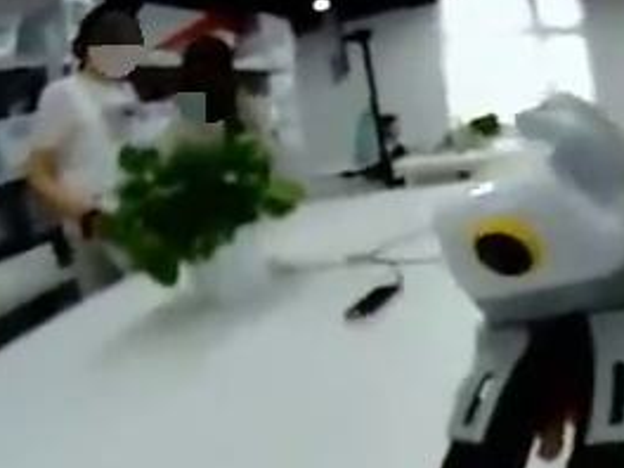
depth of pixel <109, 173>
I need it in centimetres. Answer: 149.7
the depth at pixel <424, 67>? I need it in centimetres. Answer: 495.4
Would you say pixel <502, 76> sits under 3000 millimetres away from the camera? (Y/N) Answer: N.
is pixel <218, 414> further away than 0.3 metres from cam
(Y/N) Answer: Y.
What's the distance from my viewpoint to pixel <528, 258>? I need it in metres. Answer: 0.172
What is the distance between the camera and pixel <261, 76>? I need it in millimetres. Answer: 4458
